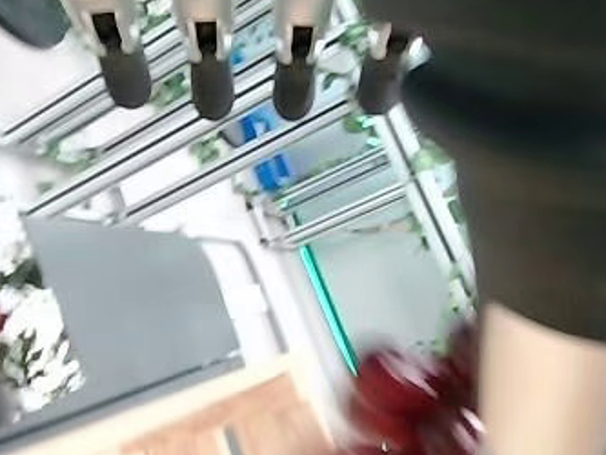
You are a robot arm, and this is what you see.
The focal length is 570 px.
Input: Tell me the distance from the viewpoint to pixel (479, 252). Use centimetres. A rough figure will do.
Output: 7 cm
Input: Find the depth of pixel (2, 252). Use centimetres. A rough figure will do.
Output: 38 cm
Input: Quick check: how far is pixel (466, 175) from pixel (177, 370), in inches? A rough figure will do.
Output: 19 in
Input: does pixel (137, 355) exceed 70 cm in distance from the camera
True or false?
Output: false
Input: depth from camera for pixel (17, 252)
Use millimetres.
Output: 387 mm
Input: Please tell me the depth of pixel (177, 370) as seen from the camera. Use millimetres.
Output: 510 mm
